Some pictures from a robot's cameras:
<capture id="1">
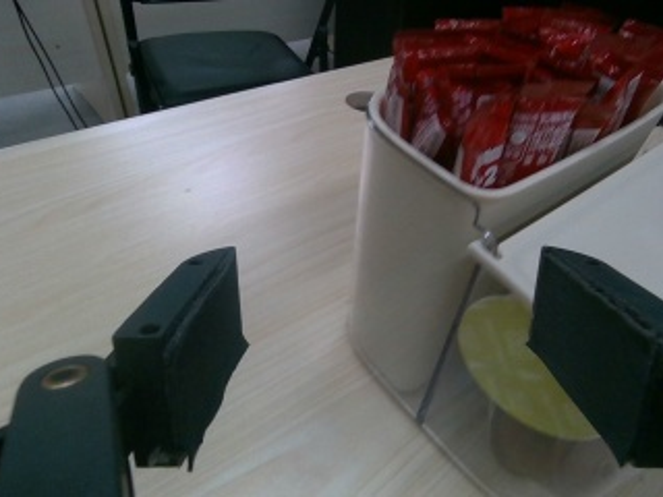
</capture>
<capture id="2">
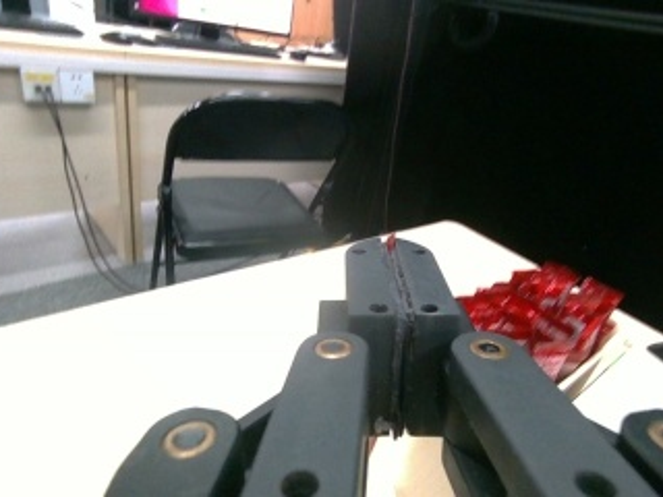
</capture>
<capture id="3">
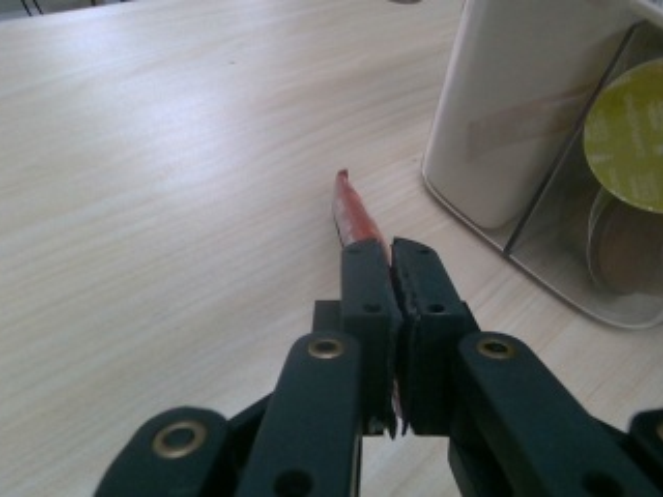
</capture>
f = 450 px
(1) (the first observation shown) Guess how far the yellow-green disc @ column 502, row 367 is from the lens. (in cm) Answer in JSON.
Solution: {"result_cm": 15}
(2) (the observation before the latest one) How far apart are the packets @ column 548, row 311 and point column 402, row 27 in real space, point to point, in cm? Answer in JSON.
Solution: {"result_cm": 134}
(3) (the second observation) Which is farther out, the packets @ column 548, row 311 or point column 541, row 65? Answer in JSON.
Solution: {"result": "point column 541, row 65"}
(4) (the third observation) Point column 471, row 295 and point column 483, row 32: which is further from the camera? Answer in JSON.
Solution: {"result": "point column 471, row 295"}
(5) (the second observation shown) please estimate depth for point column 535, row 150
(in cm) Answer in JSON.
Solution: {"result_cm": 137}
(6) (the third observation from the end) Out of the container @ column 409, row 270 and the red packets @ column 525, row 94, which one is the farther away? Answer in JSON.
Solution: {"result": "container"}
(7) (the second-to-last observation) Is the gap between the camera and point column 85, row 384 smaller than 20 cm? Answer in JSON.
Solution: {"result": false}
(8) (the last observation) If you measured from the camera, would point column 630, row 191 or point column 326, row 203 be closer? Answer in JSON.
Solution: {"result": "point column 630, row 191"}
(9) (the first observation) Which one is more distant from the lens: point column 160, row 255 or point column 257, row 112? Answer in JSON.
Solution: {"result": "point column 257, row 112"}
